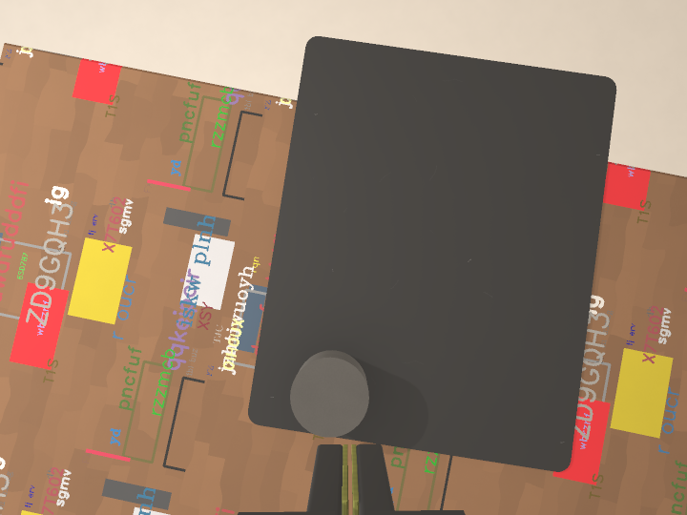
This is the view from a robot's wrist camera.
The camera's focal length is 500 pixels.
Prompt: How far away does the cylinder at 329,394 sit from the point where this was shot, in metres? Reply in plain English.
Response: The camera is separated from the cylinder at 329,394 by 0.285 metres.

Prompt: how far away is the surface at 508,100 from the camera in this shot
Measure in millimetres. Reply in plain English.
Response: The z-distance from the camera to the surface at 508,100 is 325 millimetres.

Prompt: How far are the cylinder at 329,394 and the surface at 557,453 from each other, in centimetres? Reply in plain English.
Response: A string stretched from the cylinder at 329,394 to the surface at 557,453 would measure 15.1 centimetres.

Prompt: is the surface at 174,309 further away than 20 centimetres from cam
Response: yes

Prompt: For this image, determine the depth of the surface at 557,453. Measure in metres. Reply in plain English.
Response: Relative to the camera, the surface at 557,453 sits at a depth of 0.312 metres.

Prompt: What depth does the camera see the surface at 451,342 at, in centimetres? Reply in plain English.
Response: The camera sees the surface at 451,342 at a depth of 31.7 centimetres.

